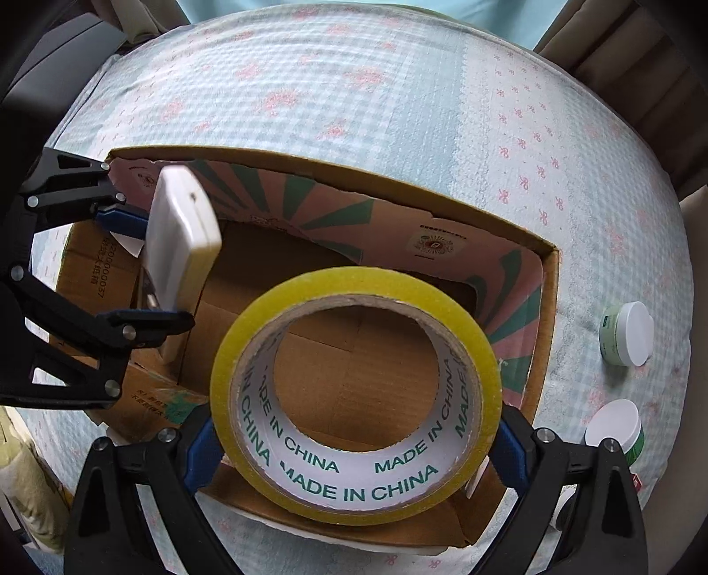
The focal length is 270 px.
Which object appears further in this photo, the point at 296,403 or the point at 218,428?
the point at 296,403

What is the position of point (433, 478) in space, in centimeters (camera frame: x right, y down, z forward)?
(3.1, 6.6, 8.1)

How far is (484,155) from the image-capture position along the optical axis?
0.663 feet

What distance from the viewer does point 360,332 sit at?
0.191m

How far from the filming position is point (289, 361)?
0.192 meters

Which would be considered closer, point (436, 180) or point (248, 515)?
point (248, 515)

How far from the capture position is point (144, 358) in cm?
18.5

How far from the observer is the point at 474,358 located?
72mm

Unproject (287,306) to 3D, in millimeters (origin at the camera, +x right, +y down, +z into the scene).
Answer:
(-17, 2, 72)

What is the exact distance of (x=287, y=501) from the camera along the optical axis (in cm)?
8.0

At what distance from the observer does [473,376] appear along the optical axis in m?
0.074

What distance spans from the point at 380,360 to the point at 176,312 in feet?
0.445

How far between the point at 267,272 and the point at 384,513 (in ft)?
0.567

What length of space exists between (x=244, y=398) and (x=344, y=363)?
110 mm

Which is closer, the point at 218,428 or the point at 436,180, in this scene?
the point at 218,428

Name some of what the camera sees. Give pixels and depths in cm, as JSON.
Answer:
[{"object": "checked floral bedcover", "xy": [354, 89], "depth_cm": 22.6}]

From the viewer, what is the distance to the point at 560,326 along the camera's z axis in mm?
182

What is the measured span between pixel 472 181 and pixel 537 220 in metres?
0.069
